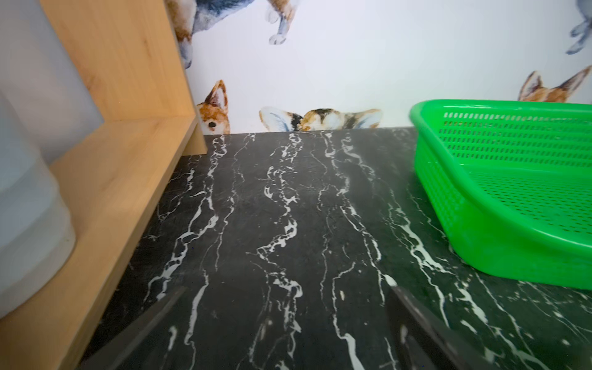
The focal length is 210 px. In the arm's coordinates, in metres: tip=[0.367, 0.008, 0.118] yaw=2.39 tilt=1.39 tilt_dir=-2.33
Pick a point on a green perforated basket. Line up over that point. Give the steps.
Green perforated basket: pixel (504, 156)
Spot straight below the gripper: below the picture
Offset right in the picture ≈ 0.354 m
Offset up in the picture ≈ 0.246 m
Picture right, in the arm's axes = (cos(yaw), sin(yaw)) = (cos(2.39), sin(2.39)) = (-0.731, 0.683)
Picture up, in the arm's axes = (-sin(yaw), cos(yaw)) = (-0.683, -0.731)
Move = offset right × picture right + offset up × picture up = 0.354 × (-0.731, 0.683) + 0.246 × (-0.683, -0.731) = (-0.427, 0.062) m
Goal = tip + move = (0.367, 0.008) + (-0.427, 0.062) = (-0.060, 0.070) m
Length of the move = √((-0.427)² + 0.062²) = 0.431 m
Lined up already (within 0.02 m)? 0.431 ≥ 0.02, so no
